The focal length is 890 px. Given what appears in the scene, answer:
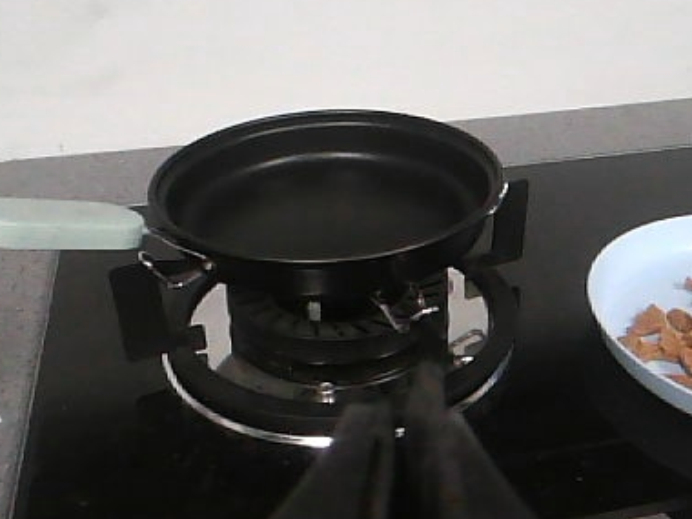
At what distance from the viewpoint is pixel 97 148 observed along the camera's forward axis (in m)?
0.679

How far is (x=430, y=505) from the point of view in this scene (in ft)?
0.312

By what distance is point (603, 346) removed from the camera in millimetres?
440

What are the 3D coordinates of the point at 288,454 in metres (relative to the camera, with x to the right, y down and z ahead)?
(-0.024, 0.084, 0.386)

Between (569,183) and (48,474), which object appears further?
(569,183)

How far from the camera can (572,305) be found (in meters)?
0.473

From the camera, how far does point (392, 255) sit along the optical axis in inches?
14.03

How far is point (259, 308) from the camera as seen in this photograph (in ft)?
1.388

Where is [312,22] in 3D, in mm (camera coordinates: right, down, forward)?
(-24, -172, 657)

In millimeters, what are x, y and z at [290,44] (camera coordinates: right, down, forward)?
(-40, -158, 663)

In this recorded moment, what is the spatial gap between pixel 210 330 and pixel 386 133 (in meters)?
0.142

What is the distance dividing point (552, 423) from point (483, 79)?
1.239 feet

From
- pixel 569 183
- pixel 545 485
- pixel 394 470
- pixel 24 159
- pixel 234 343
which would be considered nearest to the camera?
pixel 394 470

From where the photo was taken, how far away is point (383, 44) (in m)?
0.675

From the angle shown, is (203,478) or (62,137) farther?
(62,137)

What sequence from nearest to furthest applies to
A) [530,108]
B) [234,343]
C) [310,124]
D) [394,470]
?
[394,470]
[234,343]
[310,124]
[530,108]

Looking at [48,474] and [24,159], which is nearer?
[48,474]

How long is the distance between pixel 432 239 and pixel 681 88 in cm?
47.0

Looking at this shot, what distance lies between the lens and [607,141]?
0.673 meters

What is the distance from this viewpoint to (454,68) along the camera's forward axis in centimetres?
69.4

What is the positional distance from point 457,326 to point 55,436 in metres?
0.193

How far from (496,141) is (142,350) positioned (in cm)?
35.6
